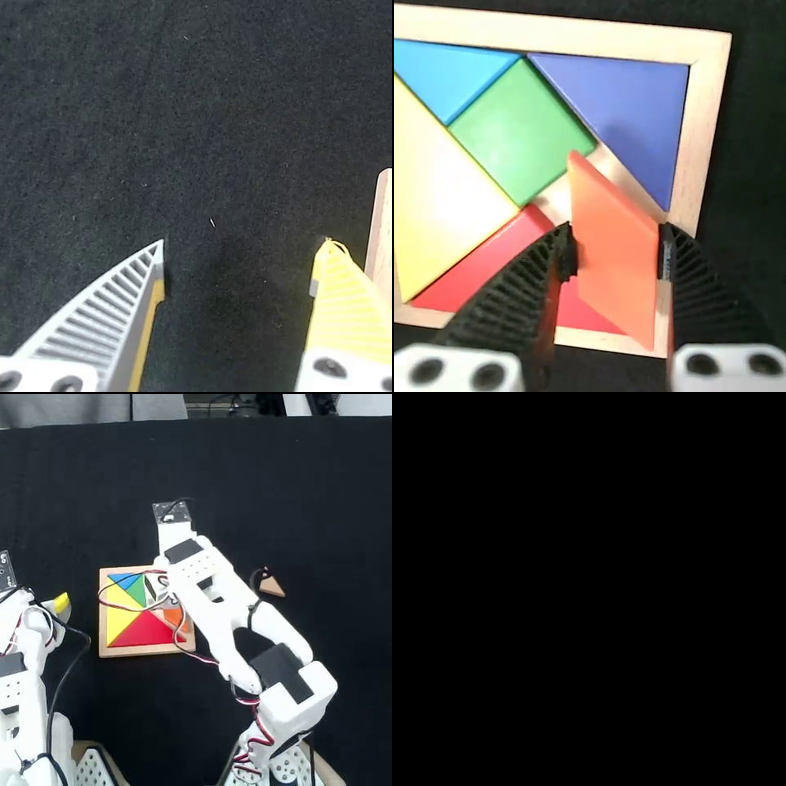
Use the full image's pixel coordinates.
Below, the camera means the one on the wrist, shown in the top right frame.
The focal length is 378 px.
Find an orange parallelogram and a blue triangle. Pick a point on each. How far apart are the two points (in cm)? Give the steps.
Orange parallelogram: pixel (612, 274), depth ≈ 12.5 cm
Blue triangle: pixel (437, 70), depth ≈ 12.3 cm
Offset across the image ≈ 8.7 cm
Depth offset = 12.5 − 12.3 = 0.2 cm
Total distance = √(offset across the image² + depth offset²) = √(8.7² + 0.2²) = 8.7 cm
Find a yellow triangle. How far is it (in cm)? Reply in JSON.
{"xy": [429, 192], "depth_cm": 13.9}
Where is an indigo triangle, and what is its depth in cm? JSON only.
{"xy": [621, 100], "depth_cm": 12.1}
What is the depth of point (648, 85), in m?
0.118
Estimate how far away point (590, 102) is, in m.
0.122
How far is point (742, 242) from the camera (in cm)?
14.1
